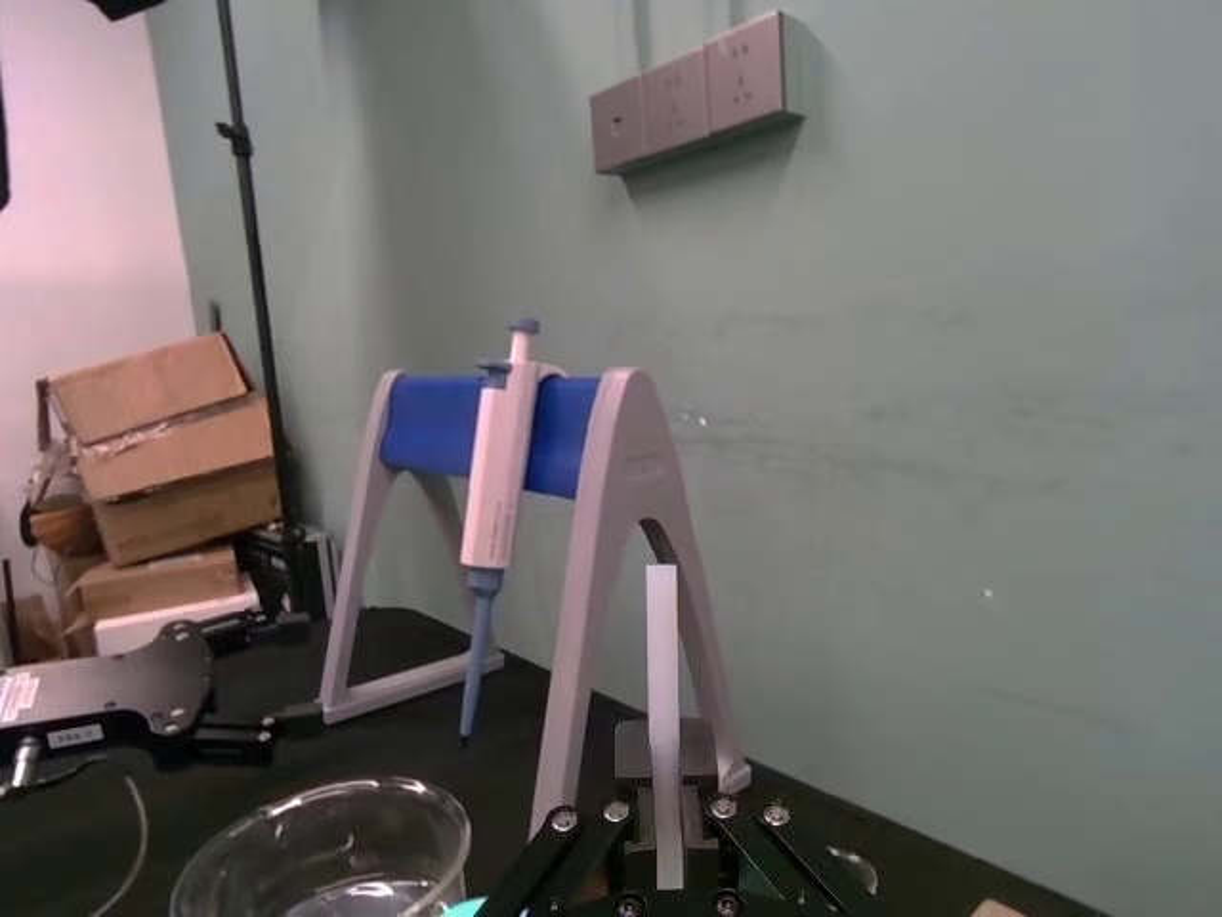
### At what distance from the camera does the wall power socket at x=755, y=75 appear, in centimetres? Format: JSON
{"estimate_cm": 68.6}

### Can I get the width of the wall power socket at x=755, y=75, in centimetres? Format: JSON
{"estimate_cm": 9.2}

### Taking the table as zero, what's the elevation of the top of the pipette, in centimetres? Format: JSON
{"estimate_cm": 27.2}

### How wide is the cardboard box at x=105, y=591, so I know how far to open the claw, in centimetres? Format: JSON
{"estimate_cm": 10.2}

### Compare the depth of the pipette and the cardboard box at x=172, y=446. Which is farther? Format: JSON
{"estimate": "cardboard box"}

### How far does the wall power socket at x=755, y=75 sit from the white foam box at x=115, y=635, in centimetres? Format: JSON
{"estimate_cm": 157.1}

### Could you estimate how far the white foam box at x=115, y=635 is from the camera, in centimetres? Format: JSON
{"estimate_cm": 150.8}

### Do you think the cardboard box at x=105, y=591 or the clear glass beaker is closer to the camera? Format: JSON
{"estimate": "clear glass beaker"}

